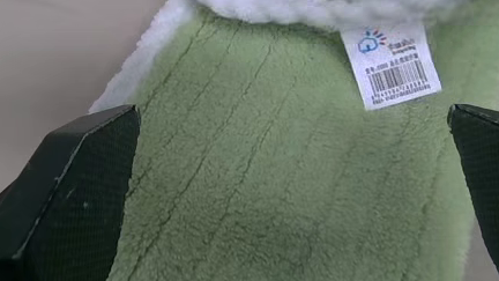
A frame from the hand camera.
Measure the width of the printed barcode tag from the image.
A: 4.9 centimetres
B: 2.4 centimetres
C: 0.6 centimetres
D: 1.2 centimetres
B
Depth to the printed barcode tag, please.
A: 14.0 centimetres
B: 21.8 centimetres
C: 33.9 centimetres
A
